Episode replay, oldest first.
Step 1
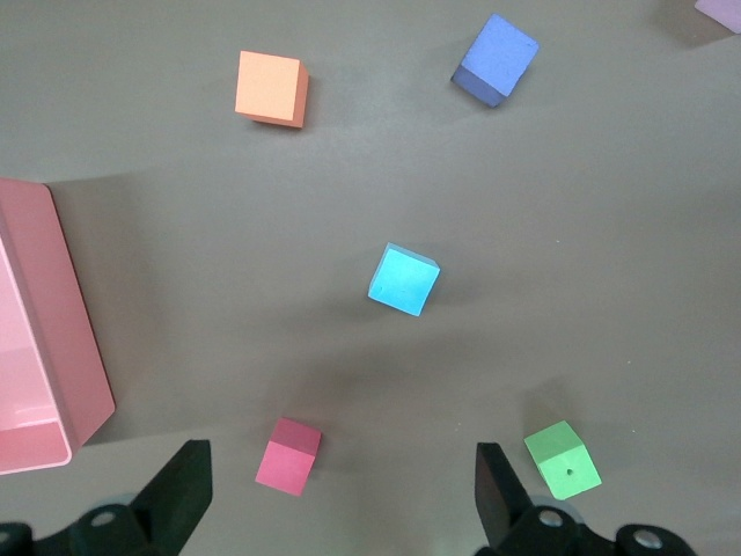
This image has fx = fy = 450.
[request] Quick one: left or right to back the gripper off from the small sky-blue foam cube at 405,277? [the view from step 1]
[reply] Left
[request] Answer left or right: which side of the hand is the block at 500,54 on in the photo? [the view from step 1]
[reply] Right
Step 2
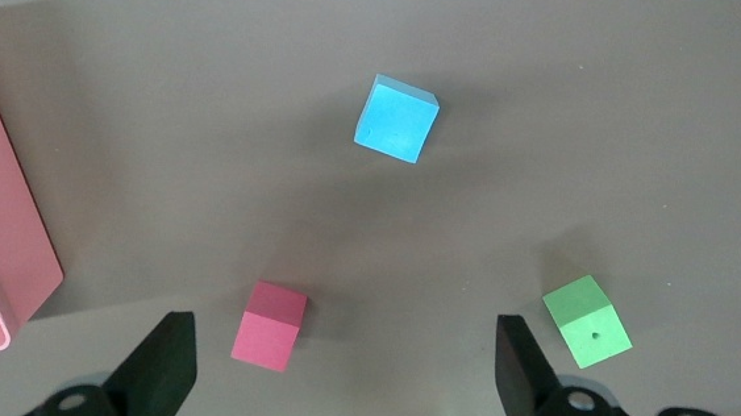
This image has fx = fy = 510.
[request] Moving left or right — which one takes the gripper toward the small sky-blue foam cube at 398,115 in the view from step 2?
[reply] Right
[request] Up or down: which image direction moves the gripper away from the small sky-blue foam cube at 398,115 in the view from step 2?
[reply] Down
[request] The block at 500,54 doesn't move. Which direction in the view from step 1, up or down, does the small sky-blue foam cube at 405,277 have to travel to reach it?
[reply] Up
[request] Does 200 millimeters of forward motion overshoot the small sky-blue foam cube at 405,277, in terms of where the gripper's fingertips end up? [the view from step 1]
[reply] Nope
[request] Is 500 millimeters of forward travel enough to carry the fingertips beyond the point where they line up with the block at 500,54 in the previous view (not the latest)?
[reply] Yep
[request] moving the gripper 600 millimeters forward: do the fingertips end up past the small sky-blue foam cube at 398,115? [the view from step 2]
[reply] Yep
